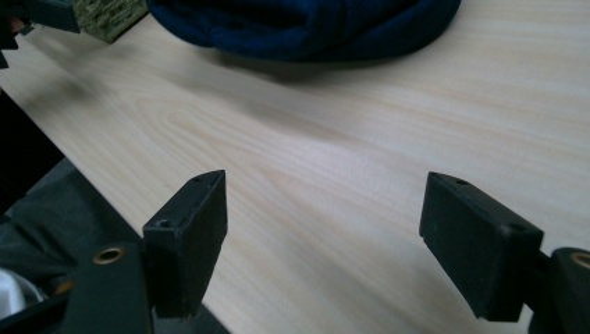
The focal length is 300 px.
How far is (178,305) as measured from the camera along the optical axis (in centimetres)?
6.5

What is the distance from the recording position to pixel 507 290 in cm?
6.3

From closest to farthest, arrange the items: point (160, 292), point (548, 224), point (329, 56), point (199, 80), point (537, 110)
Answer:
point (160, 292)
point (548, 224)
point (537, 110)
point (329, 56)
point (199, 80)

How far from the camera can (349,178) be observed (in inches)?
5.74

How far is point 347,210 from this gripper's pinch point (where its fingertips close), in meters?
0.032

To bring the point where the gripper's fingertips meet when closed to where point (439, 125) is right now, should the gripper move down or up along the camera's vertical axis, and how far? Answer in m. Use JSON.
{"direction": "up", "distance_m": 0.026}

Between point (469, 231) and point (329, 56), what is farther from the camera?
point (329, 56)

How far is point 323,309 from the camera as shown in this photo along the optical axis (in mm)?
117

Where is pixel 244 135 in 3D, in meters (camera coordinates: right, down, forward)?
(-0.031, -0.019, 0.188)

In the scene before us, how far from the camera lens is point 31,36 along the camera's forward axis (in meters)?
0.481

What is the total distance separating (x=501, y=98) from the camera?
0.143 metres

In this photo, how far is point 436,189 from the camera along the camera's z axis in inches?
3.42

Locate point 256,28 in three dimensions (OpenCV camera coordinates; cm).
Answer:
(-2.3, -8.5, 18.5)

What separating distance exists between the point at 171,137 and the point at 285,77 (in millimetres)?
90

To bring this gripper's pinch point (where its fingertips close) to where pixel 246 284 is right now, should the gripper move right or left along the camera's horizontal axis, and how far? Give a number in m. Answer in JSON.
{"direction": "left", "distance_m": 0.030}

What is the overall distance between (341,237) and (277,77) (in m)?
0.125

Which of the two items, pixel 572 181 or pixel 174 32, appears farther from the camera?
pixel 174 32

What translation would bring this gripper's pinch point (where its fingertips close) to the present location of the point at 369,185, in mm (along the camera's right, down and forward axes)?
(26, 2, 28)

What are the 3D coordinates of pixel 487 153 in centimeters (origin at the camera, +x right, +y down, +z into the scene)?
(8.4, -0.6, 13.0)

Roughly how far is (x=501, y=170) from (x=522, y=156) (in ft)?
0.034

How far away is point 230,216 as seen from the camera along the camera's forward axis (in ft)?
0.519

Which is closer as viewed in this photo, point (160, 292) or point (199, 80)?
point (160, 292)

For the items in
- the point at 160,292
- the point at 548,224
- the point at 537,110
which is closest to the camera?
the point at 160,292

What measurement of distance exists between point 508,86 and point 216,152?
0.161 metres

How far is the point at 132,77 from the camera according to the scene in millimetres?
285

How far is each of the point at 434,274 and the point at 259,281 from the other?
71mm

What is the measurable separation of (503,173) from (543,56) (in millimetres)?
73
